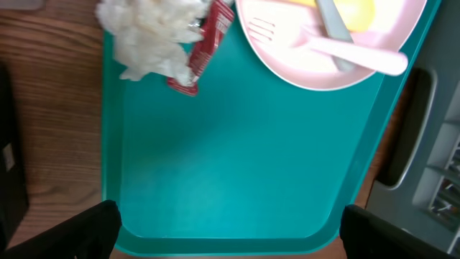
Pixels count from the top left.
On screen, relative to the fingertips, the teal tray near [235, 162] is higher.
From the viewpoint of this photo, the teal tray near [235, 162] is 26.7 centimeters away.
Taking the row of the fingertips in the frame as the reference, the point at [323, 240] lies below it.
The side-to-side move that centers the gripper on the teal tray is 0.6 centimeters to the right.
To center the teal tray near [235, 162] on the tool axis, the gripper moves 0.6 centimeters to the right and 7.9 centimeters down.
